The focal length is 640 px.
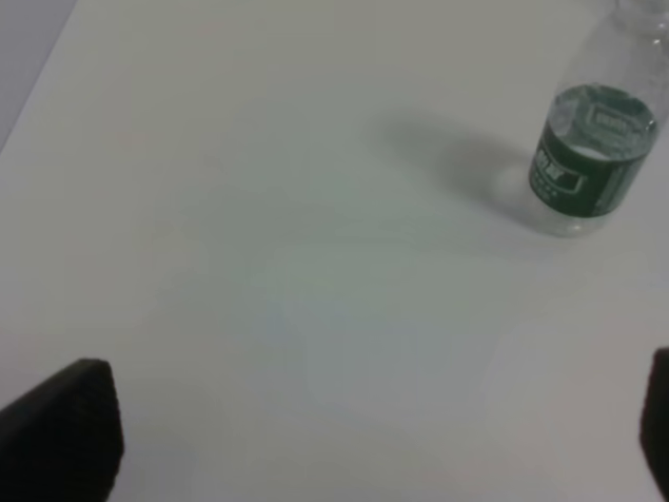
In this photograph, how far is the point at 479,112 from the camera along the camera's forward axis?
0.494 m

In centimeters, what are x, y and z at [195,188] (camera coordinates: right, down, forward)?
(-9.9, -4.4, 45.5)

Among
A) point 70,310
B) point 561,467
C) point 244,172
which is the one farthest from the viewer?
point 244,172

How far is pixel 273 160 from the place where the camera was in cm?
46.9

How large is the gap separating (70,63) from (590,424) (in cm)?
48.8

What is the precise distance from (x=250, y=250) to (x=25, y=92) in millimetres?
259

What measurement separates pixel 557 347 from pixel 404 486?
0.120 meters

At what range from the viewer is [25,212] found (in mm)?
445

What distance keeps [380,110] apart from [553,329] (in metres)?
0.219

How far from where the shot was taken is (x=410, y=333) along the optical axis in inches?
14.79

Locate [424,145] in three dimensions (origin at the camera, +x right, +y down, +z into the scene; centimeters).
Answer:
(6.6, -7.8, 47.4)

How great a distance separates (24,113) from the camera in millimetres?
512

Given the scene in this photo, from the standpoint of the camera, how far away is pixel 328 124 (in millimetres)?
491

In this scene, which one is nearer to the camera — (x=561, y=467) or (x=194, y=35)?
(x=561, y=467)

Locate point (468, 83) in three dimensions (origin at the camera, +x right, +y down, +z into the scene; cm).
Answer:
(10.7, -13.4, 51.6)

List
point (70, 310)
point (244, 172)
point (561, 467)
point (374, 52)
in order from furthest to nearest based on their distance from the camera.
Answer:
point (374, 52), point (244, 172), point (70, 310), point (561, 467)

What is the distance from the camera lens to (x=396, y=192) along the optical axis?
44.5 centimetres

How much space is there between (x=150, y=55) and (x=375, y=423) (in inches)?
15.09

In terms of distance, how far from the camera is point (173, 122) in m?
0.499

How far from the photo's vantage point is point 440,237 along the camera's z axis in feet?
1.374

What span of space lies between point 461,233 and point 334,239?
0.275 feet

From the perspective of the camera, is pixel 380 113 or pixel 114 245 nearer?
pixel 114 245

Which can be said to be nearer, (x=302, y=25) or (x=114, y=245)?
(x=114, y=245)
